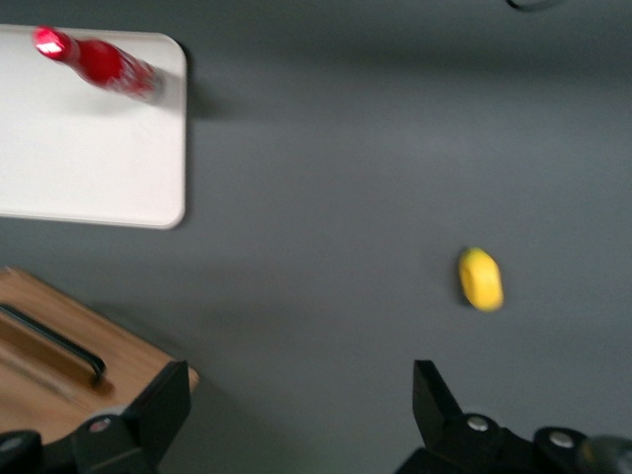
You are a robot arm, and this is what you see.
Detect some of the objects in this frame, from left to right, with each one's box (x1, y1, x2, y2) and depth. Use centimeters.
white tray: [0, 25, 187, 228]; 55.4 cm
red bottle: [33, 26, 162, 102]; 39.4 cm

